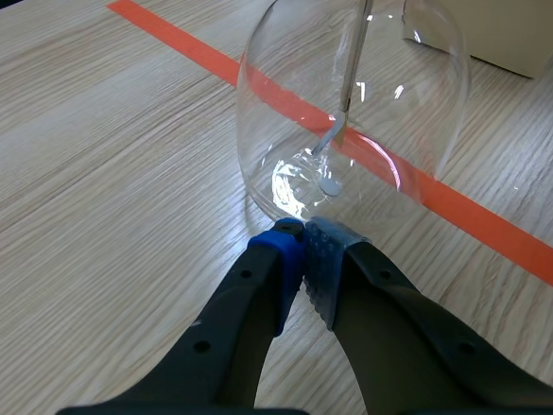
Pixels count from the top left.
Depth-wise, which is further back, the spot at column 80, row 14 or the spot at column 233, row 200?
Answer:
the spot at column 80, row 14
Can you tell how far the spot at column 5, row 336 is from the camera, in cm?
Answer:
15.3 centimetres
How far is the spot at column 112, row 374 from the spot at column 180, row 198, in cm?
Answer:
8.8 centimetres
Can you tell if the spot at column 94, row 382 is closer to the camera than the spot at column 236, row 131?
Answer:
yes
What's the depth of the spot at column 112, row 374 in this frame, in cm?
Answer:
14.5 centimetres
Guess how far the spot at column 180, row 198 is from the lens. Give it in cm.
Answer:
19.3 centimetres
